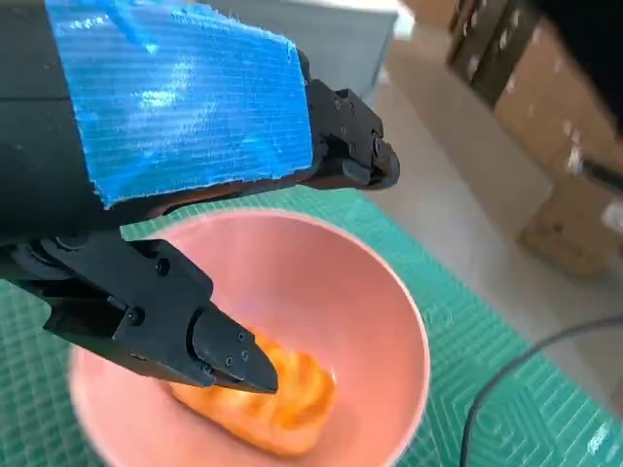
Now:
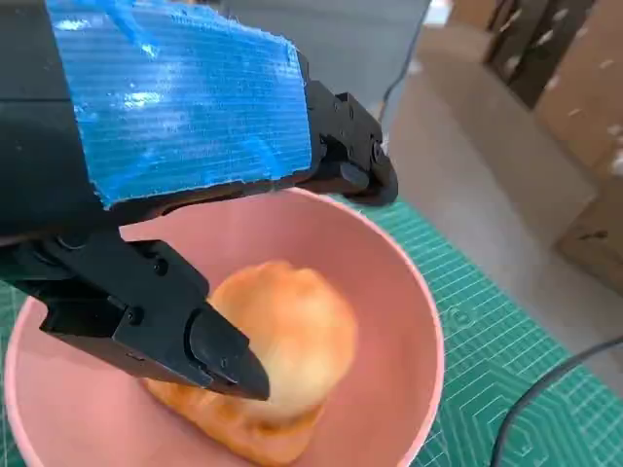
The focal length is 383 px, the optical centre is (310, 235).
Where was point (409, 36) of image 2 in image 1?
[377, 47]
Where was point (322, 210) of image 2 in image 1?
[312, 232]
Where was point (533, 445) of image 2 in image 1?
[502, 423]
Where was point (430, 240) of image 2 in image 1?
[407, 247]
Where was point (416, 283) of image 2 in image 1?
[399, 292]
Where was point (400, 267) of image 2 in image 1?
[385, 278]
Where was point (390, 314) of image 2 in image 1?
[379, 320]
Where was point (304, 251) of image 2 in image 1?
[299, 266]
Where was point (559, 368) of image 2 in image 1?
[521, 356]
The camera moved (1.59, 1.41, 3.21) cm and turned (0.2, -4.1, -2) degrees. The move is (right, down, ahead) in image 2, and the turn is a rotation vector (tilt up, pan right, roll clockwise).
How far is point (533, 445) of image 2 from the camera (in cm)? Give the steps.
In image 1: (502, 423)
Lens distortion: small
With the camera's turn undone = (502, 423) rotated by (-0.2, 4.1, 2) degrees = (531, 439)
Shift in y = 439 - 445 = -6 px, too small to triangulate
Depth ≈ 24.9 cm
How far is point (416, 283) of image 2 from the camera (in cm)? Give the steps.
In image 1: (399, 292)
Lens distortion: small
With the camera's turn undone = (399, 292) rotated by (-0.2, 4.1, 2) degrees = (426, 298)
Shift in y = 298 - 283 = 15 px
Pixels from centre = 298 - 235 = 63 px
Depth = (focal length · move down - pixels from centre · move ahead) / shift = (383 · 1.41 - 63 · 3.21) / 15 = (540.03 - 202.23) / 15 = 337.8 / 15 = 22.5 cm
